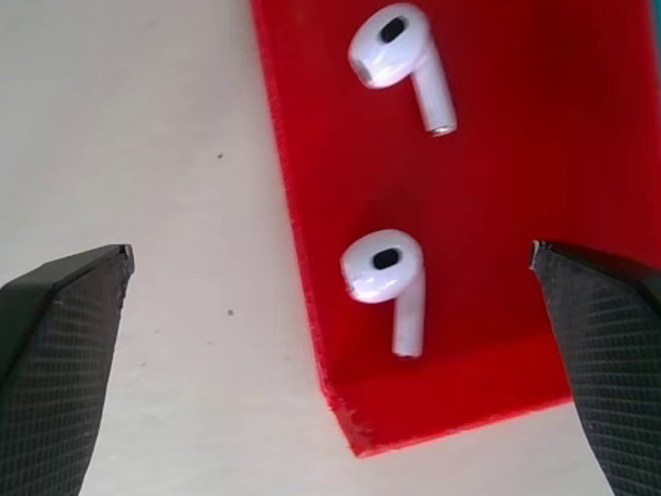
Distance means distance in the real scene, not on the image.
pixel column 224, row 331 ↔ pixel column 642, row 329 distance ... 11.2 cm
pixel column 416, row 149 ↔ pixel column 614, row 367 distance ... 9.3 cm
pixel column 608, row 450 ↔ pixel column 640, row 331 distance ... 1.9 cm
pixel column 224, row 331 depth from viewpoint ... 16.3 cm
pixel column 642, row 329 compared to pixel column 256, row 350, nearer ... pixel column 642, row 329
pixel column 608, row 450/pixel column 416, row 149 farther from lens ... pixel column 416, row 149
